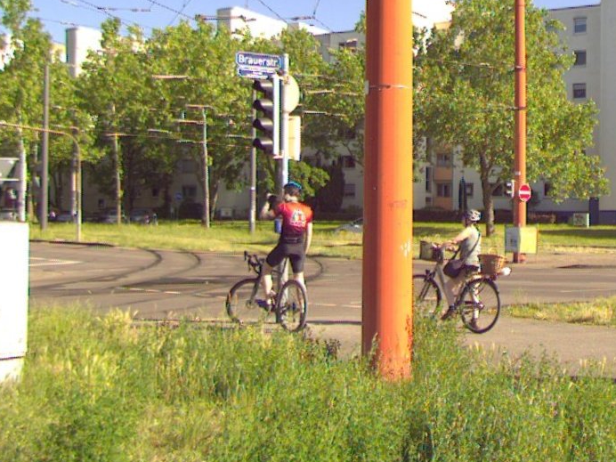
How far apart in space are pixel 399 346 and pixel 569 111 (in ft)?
160

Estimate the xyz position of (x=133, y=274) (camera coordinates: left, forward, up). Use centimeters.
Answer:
(435, 2347, -106)

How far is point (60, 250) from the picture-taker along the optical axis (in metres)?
34.1

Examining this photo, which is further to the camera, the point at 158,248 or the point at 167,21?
the point at 167,21

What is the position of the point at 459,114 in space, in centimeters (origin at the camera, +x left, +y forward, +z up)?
(-949, 5371, 699)

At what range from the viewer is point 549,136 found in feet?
186

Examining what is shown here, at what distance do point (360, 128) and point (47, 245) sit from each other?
31.6 meters

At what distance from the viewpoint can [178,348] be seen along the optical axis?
8.03 meters

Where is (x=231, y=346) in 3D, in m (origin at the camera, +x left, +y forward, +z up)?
(0.64, 7.88, -0.97)

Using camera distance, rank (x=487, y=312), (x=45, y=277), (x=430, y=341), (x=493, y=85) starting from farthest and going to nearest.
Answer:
1. (x=493, y=85)
2. (x=45, y=277)
3. (x=487, y=312)
4. (x=430, y=341)

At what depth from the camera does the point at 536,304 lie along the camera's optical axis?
13515mm

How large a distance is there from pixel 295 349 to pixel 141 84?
5883cm

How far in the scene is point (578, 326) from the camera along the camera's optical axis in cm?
1138

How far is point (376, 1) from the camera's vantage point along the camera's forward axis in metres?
7.52

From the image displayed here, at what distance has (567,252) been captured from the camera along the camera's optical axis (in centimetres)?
3241

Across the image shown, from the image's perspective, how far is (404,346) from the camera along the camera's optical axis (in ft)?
24.8

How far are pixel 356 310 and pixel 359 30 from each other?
233 cm

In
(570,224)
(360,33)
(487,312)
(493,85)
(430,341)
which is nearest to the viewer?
(430,341)

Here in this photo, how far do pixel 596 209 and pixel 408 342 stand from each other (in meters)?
65.0

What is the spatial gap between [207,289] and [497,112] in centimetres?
3485

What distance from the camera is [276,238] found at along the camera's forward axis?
11971mm

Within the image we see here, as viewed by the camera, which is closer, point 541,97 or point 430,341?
point 430,341

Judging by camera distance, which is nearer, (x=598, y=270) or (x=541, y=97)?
(x=598, y=270)
